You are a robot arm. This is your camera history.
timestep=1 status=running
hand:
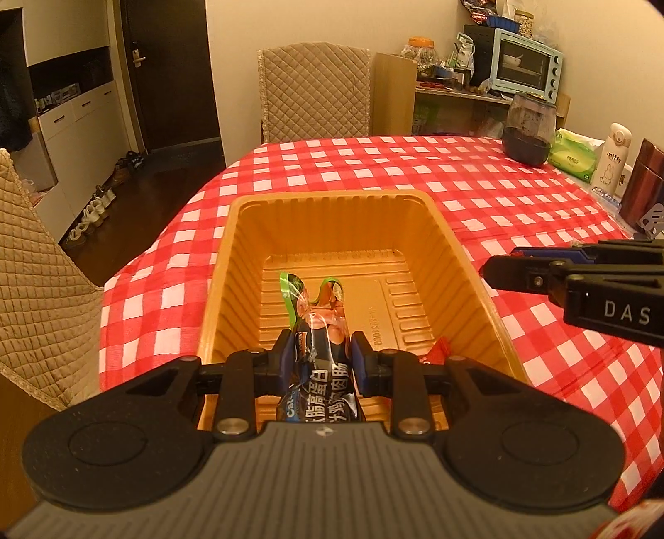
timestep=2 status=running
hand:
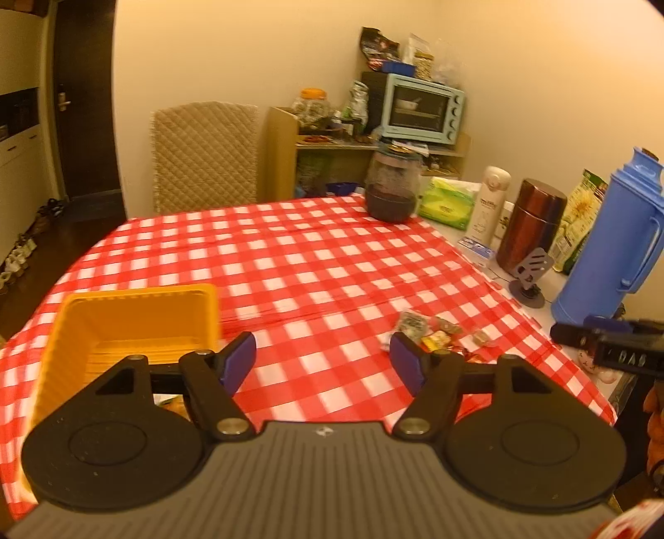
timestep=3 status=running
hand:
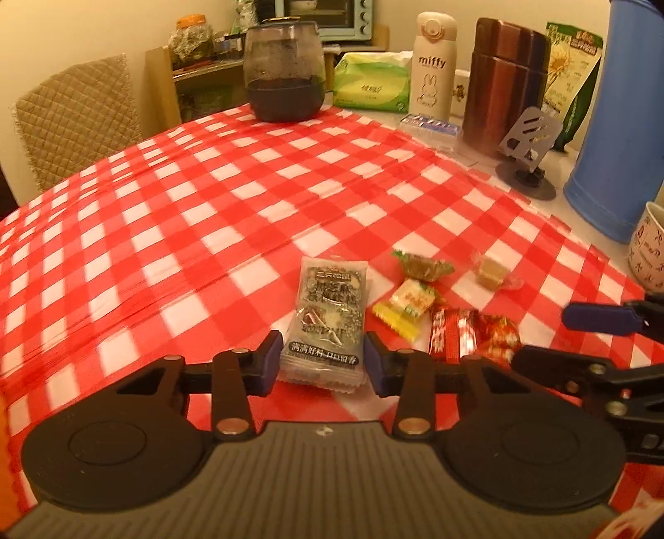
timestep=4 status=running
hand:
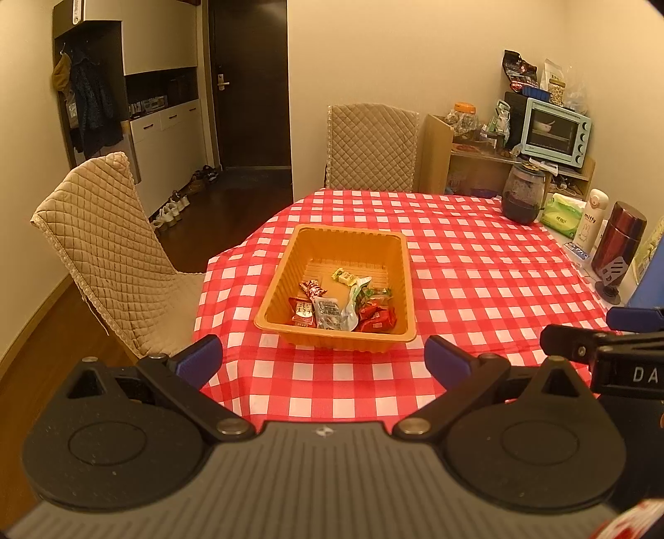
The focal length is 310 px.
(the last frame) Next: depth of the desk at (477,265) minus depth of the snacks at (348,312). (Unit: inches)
5.7 inches
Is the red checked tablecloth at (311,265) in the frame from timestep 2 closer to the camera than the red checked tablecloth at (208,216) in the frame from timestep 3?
No
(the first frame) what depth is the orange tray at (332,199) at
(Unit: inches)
12.6 inches
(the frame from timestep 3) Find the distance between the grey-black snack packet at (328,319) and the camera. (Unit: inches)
6.0 inches
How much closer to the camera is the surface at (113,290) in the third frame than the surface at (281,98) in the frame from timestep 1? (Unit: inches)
33.1 inches
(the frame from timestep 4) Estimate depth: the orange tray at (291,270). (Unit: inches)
20.7 inches
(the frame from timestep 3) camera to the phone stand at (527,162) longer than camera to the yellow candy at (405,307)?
Yes
